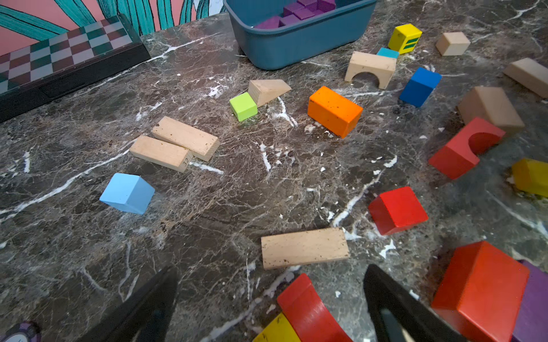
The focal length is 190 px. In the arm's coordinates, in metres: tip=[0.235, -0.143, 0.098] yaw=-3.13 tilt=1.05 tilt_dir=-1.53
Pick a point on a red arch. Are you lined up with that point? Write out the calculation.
Red arch: pixel (305, 308)
Going straight down, the gripper lands at: (275, 286)
Gap right in the picture ~ 0.024 m
Gap up in the picture ~ -0.015 m
Picture right, in the arm's axes = (cos(yaw), sin(yaw)) = (cos(-3.13), sin(-3.13)) = (-1.000, -0.012)
Picture up, in the arm's axes = (-sin(yaw), cos(yaw)) = (0.012, -1.000)
Move = gap right * picture right + gap up * picture up = 0.024 * (-1.000, -0.012) + (-0.015) * (0.012, -1.000) = (-0.024, 0.015) m
Goal = tip + move = (0.235, -0.143) + (-0.024, 0.015) = (0.211, -0.128) m
Distance to move = sqrt((-0.024)**2 + 0.015**2) = 0.028 m
Lined up (within 0.02 m)? 0.028 >= 0.02, so no
